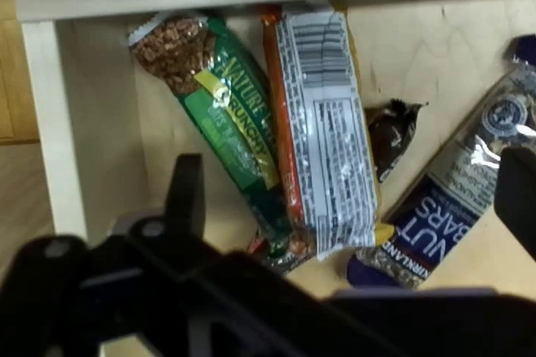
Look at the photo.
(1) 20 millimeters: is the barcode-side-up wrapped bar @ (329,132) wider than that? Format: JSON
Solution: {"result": true}
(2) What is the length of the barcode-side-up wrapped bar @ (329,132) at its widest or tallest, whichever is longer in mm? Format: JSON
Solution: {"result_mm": 107}
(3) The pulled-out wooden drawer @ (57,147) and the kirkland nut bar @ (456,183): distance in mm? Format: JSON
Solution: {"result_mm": 195}
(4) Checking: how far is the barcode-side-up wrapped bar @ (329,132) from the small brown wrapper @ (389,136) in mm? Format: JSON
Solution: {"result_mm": 50}
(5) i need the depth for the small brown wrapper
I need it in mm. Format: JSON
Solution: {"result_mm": 273}
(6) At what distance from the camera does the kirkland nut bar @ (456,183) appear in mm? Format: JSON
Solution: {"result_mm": 282}
